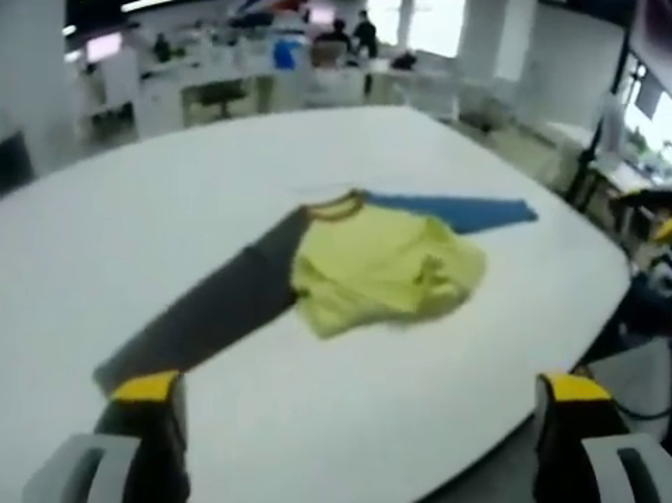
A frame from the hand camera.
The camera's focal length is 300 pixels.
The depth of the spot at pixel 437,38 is 426.9 cm.
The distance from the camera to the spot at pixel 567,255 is 52.7 cm.
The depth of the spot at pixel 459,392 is 31.6 cm.
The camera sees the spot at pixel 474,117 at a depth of 304.7 cm.
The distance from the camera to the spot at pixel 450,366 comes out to 34.5 cm.
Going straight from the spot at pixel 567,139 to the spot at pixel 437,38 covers 402.9 cm.
